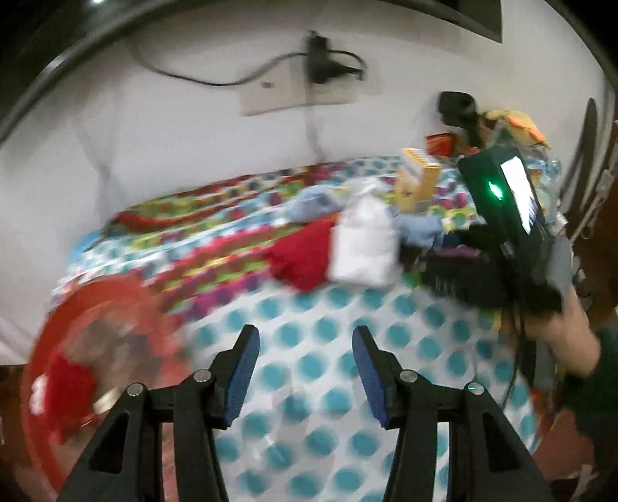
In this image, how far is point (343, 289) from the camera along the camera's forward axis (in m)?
0.237

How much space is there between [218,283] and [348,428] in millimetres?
196

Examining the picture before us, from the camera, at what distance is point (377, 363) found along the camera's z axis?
83 millimetres

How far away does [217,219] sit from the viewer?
315mm

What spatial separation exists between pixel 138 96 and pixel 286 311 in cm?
36.4

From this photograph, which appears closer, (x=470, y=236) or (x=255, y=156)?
(x=470, y=236)

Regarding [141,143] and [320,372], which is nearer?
[320,372]

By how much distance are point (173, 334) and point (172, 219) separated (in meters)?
0.236

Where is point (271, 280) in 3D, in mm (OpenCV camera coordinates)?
(-35, 15, 250)

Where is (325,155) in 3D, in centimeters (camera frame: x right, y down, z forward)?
(3.7, -19.7, 38.8)

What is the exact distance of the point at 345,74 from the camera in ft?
0.900

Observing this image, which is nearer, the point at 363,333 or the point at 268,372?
the point at 363,333

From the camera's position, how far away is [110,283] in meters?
0.220

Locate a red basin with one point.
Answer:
[50,347]

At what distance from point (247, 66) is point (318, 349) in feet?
1.198

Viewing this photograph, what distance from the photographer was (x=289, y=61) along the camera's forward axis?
0.245m

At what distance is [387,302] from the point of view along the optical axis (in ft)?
0.728

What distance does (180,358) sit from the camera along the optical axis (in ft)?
0.515

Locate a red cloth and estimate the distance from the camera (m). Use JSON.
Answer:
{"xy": [305, 255], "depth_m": 0.214}
